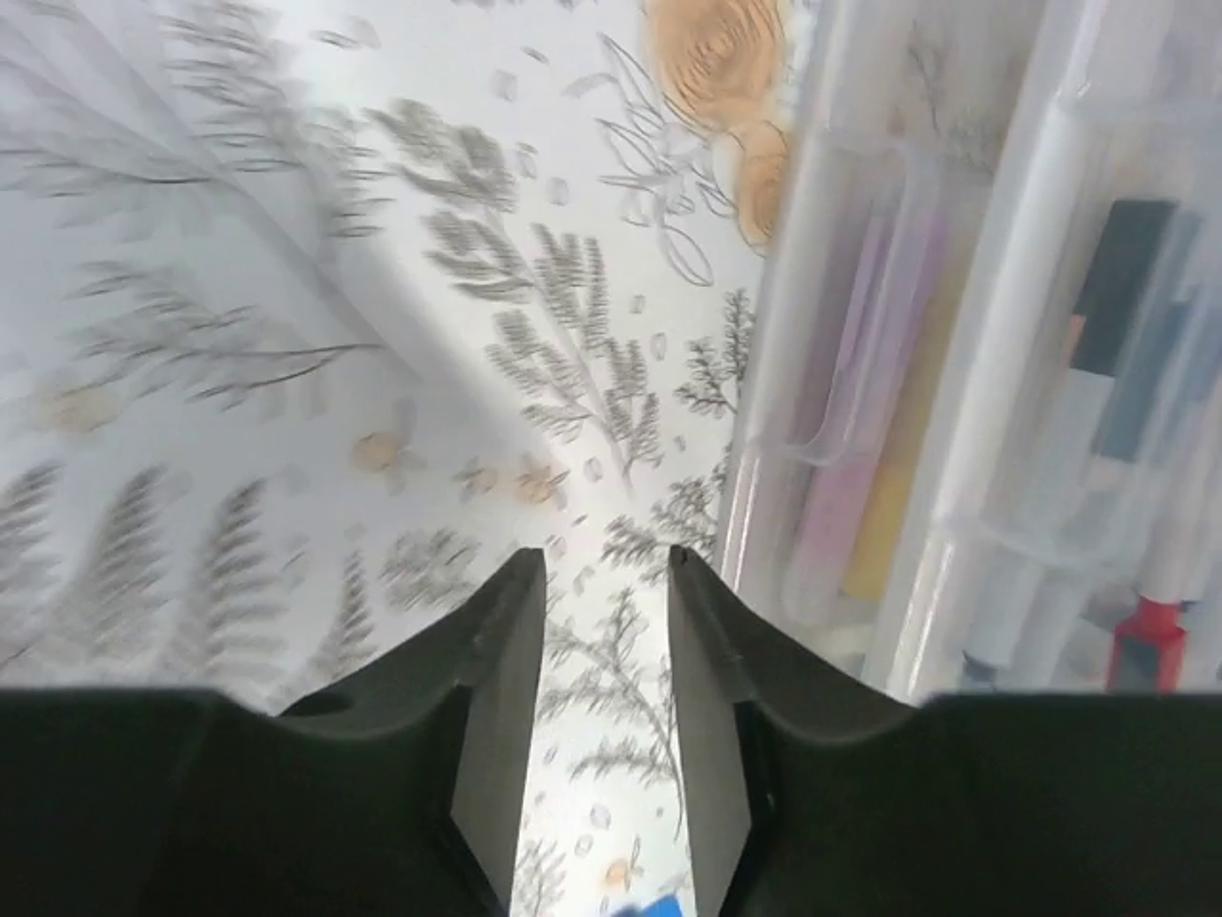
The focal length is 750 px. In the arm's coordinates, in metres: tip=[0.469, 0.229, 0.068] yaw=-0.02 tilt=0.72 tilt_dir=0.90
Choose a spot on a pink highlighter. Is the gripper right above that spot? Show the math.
Pink highlighter: at (867, 381)
Spot straight below the gripper: (513, 485)
Offset right in the picture: about 0.079 m
Offset up in the picture: about 0.027 m
Picture right, in the arm's axes = (cos(yaw), sin(yaw)) = (cos(-0.02), sin(-0.02)) = (1.000, -0.020)
Picture up, in the arm's axes = (-sin(yaw), cos(yaw)) = (0.020, 1.000)
Move = offset right * picture right + offset up * picture up = 0.079 * (1.000, -0.020) + 0.027 * (0.020, 1.000) = (0.080, 0.025) m
Target = tip + move = (0.469, 0.229) + (0.080, 0.025) = (0.549, 0.254) m
Length of the move = sqrt(0.080^2 + 0.025^2) = 0.084 m
Lined up (within 0.02 m)? 0.084 >= 0.02, so no
